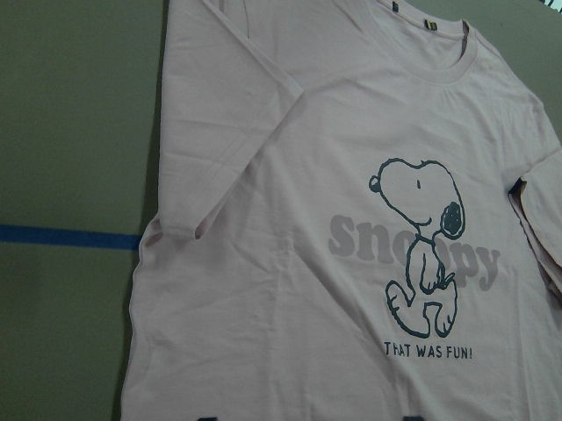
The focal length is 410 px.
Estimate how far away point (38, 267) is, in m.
0.24
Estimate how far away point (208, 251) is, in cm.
28.5
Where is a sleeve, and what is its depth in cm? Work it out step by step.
Position in the image: (226, 96)
Endpoints: (161, 117), (280, 121)
Apparent size = √((280 − 161)² + (121 − 117)²) = 119 px
Real size ≈ 9.7 cm
Depth = focal length × real size / apparent size = 410 × 9.7 / 119 = 33.4 cm
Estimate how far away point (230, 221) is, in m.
0.30
